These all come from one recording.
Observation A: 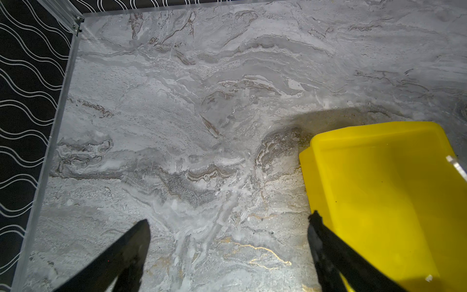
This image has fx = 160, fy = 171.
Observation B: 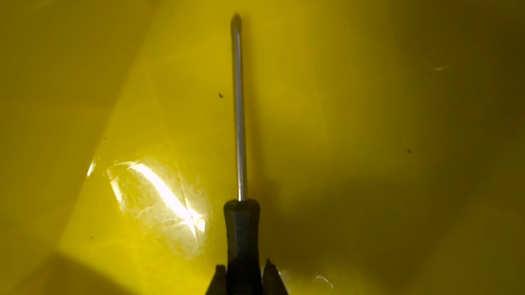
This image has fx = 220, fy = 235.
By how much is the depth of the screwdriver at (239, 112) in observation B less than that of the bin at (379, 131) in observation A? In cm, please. 13 centimeters
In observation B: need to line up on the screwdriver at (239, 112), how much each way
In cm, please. 1 centimeter to the left; 6 centimeters up
